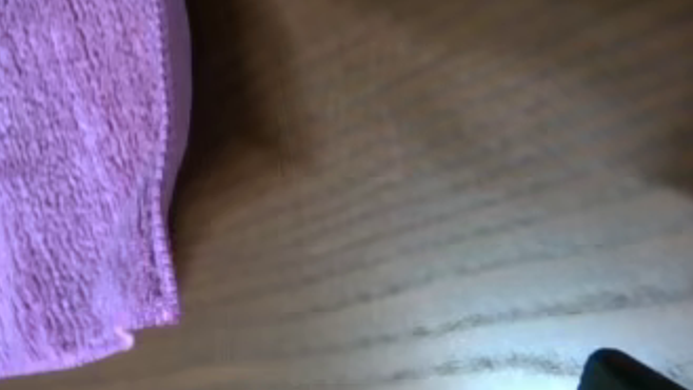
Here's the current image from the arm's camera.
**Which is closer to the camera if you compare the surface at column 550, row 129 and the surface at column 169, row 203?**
the surface at column 550, row 129

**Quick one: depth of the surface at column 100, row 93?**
7.1 in

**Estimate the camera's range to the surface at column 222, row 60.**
6.4 in

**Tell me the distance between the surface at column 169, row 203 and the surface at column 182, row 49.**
1.8 in

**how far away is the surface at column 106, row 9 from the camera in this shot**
6.8 in

